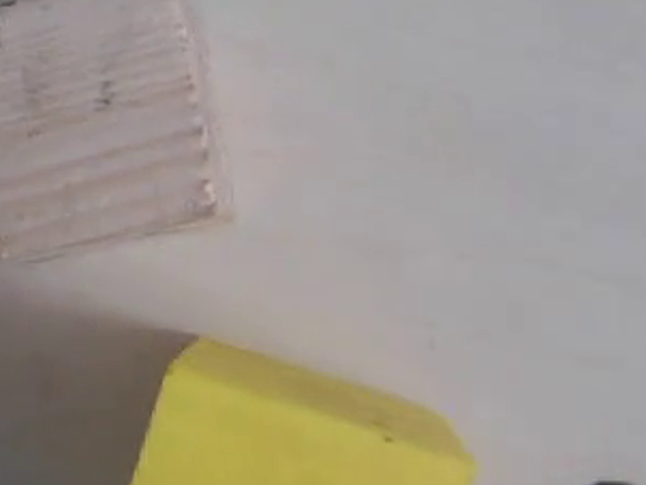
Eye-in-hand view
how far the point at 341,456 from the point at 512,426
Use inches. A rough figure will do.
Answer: 3
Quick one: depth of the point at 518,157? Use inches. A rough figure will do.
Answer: 10
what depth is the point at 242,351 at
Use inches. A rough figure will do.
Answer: 10
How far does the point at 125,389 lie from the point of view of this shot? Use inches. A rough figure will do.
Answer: 10
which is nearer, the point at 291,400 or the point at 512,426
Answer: point at 291,400
